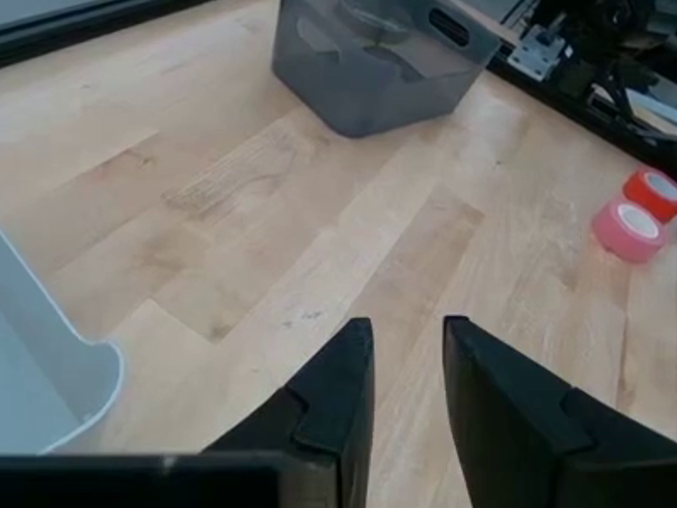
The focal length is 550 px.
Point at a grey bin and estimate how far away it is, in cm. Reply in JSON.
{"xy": [341, 56], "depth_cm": 43.7}
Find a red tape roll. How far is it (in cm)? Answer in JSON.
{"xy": [650, 191], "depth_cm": 56.2}
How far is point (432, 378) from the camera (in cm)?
33.6
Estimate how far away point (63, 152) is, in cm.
35.4
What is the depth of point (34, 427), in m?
0.240
